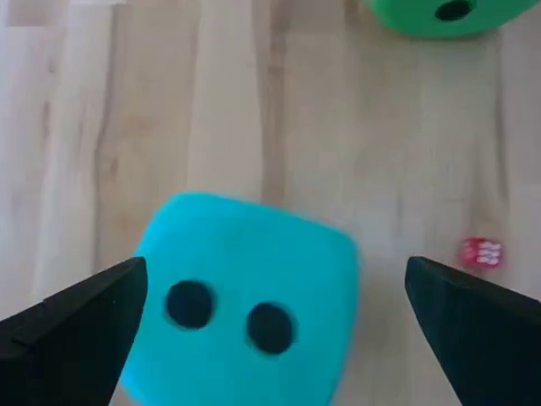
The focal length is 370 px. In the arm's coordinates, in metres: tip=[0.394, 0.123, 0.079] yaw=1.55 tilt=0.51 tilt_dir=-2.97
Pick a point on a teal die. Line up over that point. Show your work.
Teal die: at (248, 305)
Spot straight below the gripper: (280, 269)
Offset right in the image ~ -0.011 m
Offset up in the image ~ -0.012 m
Image right, in the arm's axes = (cos(yaw), sin(yaw)) = (cos(1.55), sin(1.55)) = (0.021, 1.000)
Image up, in the arm's axes = (-sin(yaw), cos(yaw)) = (-1.000, 0.021)
Move = offset right * image right + offset up * image up = -0.011 * (0.021, 1.000) + (-0.012) * (-1.000, 0.021) = (0.012, -0.011) m
Goal = tip + move = (0.394, 0.123) + (0.012, -0.011) = (0.406, 0.112) m
Length of the move = sqrt(0.012**2 + (-0.011)**2) = 0.016 m
Lined up already (within 0.02 m)? 0.016 < 0.02, so yes
